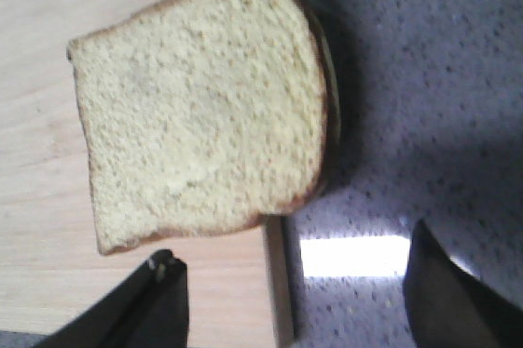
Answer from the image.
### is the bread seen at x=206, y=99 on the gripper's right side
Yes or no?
No.

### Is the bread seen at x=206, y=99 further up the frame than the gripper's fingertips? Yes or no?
Yes.

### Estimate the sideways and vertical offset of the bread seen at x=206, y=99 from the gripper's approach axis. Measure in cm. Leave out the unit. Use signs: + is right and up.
[-3.9, 2.1]

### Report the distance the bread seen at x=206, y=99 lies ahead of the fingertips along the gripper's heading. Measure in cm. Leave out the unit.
10.7

